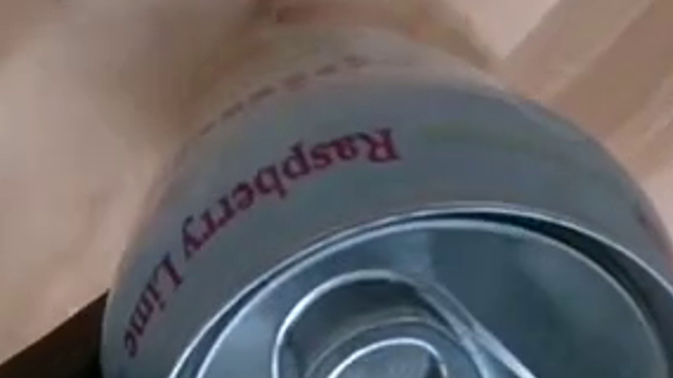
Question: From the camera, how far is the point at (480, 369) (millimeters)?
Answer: Depth: 79 mm.

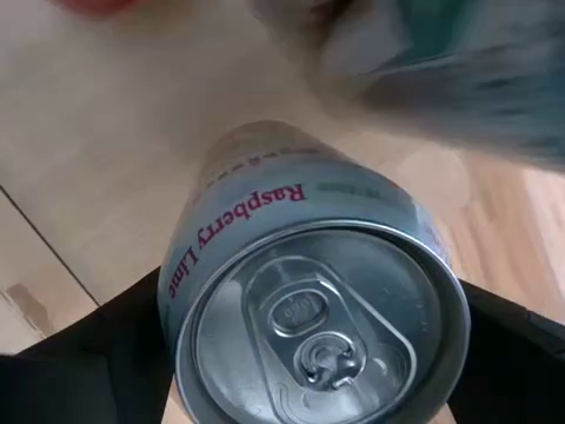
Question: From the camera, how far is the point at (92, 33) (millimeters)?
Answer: Depth: 173 mm.

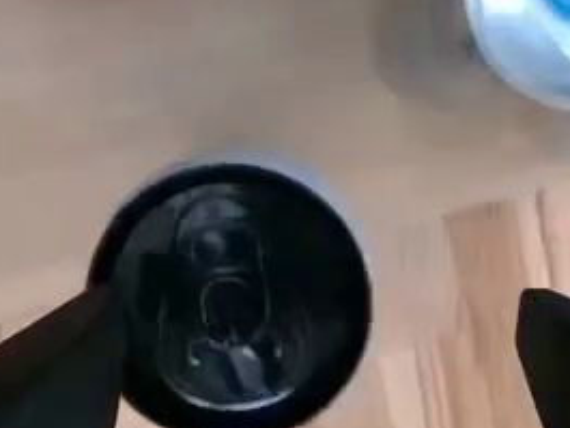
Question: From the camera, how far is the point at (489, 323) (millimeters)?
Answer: Depth: 341 mm.

